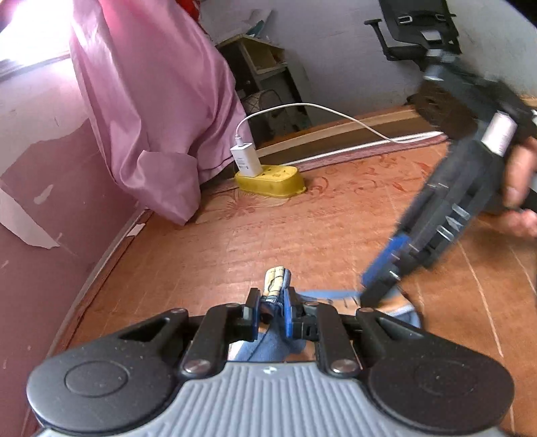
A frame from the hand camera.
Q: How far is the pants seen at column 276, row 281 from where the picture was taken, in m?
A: 0.16
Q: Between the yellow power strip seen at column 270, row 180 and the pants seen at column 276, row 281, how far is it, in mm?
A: 278
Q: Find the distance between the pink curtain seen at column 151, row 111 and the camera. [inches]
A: 19
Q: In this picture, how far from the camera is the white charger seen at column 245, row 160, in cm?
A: 43
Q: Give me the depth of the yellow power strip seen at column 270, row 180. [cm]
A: 42
